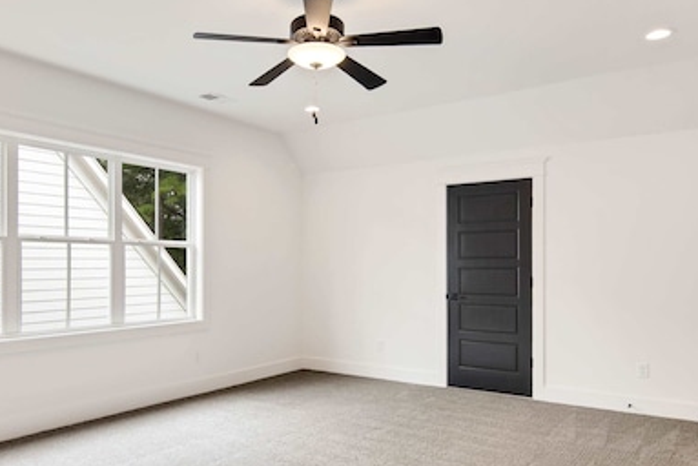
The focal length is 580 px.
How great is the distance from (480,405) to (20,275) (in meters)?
4.16

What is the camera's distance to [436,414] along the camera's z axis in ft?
16.7

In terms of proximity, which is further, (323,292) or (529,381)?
(323,292)

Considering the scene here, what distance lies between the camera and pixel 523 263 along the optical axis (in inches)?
235

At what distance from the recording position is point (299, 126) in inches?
262

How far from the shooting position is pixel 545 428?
469 cm

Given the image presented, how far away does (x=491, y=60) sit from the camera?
468cm

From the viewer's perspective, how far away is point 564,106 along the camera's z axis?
5479mm

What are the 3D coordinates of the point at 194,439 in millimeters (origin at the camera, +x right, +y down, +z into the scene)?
(-1172, 1563, 4199)

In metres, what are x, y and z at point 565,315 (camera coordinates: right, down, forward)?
(2.05, 0.81, 5.71)

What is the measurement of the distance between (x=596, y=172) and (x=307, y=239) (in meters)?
3.34

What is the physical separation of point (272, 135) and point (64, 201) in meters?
2.74

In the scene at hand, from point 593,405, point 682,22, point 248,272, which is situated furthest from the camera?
point 248,272

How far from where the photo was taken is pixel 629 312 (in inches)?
213

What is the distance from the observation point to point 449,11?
3799mm

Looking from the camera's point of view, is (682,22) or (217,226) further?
(217,226)

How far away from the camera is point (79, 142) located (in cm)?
480

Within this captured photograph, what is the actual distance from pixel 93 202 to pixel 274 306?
98.5 inches

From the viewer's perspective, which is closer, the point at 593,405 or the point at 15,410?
the point at 15,410

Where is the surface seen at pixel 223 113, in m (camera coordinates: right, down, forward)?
(-1.31, -1.22, 6.08)

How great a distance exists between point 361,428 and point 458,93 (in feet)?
10.1

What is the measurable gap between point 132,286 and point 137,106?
165 centimetres

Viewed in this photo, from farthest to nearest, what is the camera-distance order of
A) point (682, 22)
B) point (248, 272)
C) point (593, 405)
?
1. point (248, 272)
2. point (593, 405)
3. point (682, 22)
